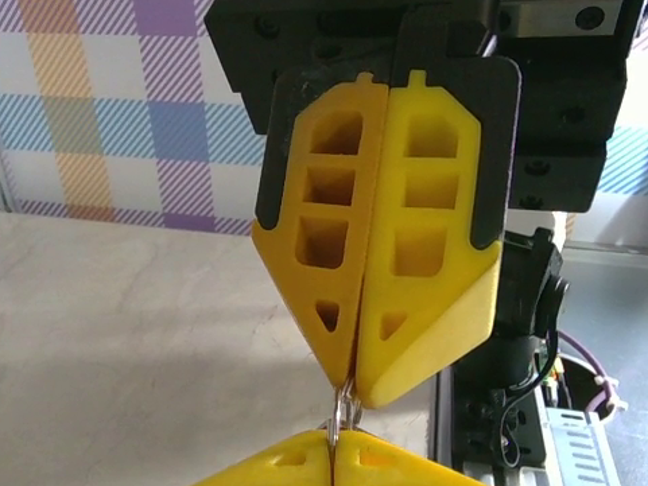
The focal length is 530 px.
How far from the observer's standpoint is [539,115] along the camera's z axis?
137 mm

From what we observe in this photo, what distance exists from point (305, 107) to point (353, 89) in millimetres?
11

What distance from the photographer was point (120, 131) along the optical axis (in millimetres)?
809

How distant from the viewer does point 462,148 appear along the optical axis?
4.04 inches

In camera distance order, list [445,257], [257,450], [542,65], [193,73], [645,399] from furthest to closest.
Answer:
1. [193,73]
2. [645,399]
3. [257,450]
4. [542,65]
5. [445,257]

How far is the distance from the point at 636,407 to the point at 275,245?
46.2cm

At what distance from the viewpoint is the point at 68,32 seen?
758mm

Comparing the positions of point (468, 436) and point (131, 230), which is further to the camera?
point (131, 230)

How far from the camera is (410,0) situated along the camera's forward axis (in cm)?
11.8

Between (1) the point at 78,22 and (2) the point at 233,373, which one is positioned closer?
(2) the point at 233,373

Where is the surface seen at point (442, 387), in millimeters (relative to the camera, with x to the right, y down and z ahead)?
(105, 127, 461)

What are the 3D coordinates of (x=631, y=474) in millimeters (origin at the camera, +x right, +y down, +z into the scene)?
(230, 174, 384)

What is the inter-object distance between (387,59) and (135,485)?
37.0 cm

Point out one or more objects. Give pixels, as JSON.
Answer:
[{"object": "wire", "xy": [344, 412]}]

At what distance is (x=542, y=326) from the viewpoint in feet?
1.300

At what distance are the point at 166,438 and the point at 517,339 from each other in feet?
0.955

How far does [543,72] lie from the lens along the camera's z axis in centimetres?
13.1

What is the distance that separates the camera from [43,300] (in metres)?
0.592
